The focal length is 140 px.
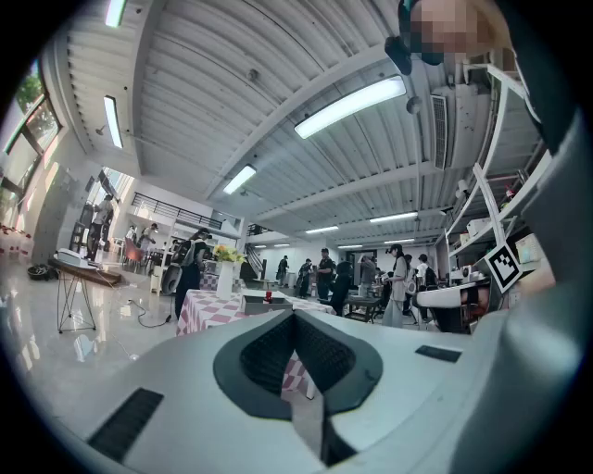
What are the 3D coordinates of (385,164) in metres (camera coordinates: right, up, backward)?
(1.598, 1.294, -2.113)

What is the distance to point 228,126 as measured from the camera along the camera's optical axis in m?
1.674

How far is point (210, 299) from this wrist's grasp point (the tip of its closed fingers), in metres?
0.833

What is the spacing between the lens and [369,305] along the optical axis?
1.871m

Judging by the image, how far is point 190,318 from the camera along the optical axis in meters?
0.607

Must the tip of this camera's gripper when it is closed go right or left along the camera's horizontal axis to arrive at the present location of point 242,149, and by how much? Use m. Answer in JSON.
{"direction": "left", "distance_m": 0.884}

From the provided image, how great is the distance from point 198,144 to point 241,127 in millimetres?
988

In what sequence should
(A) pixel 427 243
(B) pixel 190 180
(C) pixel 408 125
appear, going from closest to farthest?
(C) pixel 408 125, (B) pixel 190 180, (A) pixel 427 243

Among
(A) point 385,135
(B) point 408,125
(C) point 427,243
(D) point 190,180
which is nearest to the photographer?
(B) point 408,125

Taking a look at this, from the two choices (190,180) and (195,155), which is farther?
(190,180)

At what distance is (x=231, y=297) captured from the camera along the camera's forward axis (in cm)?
84.5

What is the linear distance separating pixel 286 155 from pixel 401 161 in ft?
6.715

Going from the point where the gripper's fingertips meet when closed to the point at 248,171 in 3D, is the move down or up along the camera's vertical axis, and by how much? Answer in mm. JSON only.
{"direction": "up", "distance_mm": 1146}

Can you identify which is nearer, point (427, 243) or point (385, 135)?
point (385, 135)

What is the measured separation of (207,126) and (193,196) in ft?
8.138

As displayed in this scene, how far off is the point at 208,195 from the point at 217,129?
2.134m

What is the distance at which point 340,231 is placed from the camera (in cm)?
494.5

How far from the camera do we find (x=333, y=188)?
3017mm

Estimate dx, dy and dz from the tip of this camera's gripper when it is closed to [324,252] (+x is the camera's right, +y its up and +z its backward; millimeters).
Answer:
(733, -388, -3586)

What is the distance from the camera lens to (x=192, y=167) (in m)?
2.524

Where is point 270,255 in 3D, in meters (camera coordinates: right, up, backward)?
(-1.177, -0.837, -5.982)

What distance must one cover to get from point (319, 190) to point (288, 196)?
866mm

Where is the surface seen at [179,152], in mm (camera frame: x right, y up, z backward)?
(-2372, 1689, -2066)

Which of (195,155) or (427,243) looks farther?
(427,243)

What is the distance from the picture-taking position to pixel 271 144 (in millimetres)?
2048

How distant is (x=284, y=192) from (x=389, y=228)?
3.644m

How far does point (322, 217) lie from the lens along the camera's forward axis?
15.125ft
